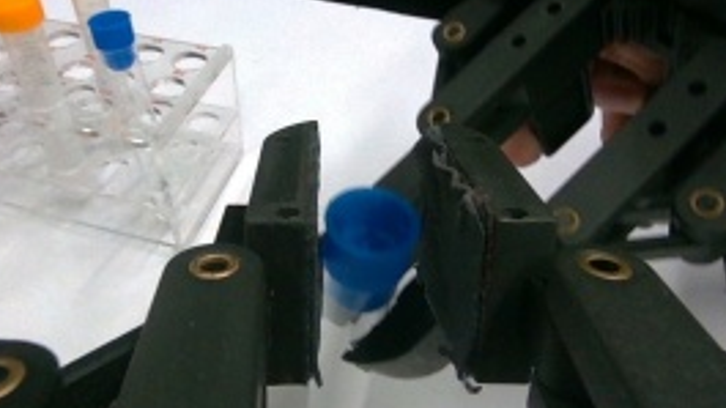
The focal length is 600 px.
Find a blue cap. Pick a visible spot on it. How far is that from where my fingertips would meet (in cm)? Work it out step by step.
Where the fingertips would meet: pixel (368, 193), depth ~ 11.4 cm
Blue cap: pixel (368, 236), depth ~ 10.8 cm
Forward = object depth - fingertip depth = 10.8 - 11.4 = -0.6 cm
Right of the fingertips ~ 0.0 cm
Down from the fingertips ~ 0.7 cm
Straight-line distance = sqrt(forward**2 + right**2 + down**2) = sqrt((-0.6)**2 + 0.0**2 + 0.7**2) = 0.9 cm
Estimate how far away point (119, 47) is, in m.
0.231
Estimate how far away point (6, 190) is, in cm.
31.5
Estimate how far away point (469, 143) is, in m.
0.092
